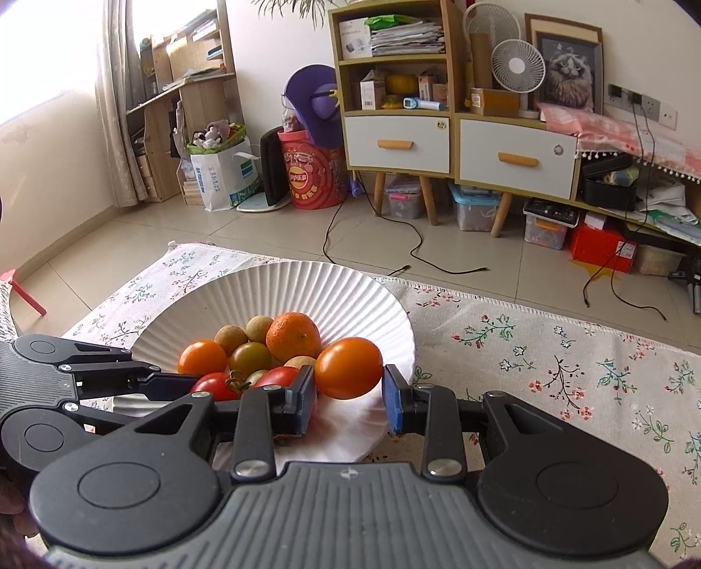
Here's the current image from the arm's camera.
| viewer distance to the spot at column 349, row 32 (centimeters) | 78.6 |
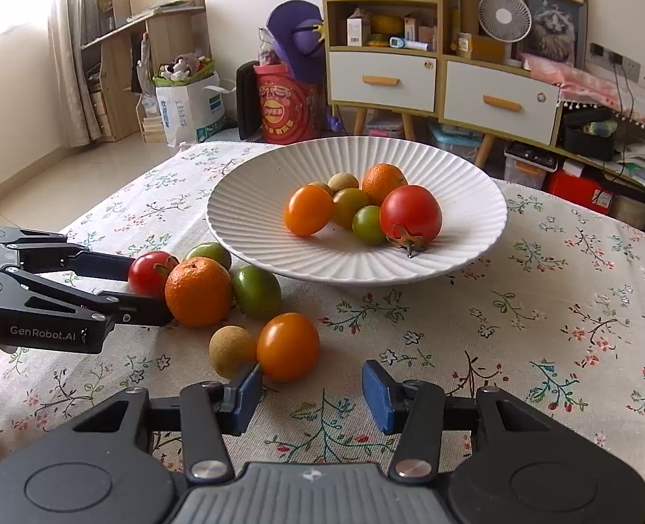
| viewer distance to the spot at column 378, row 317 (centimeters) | 18.7 |
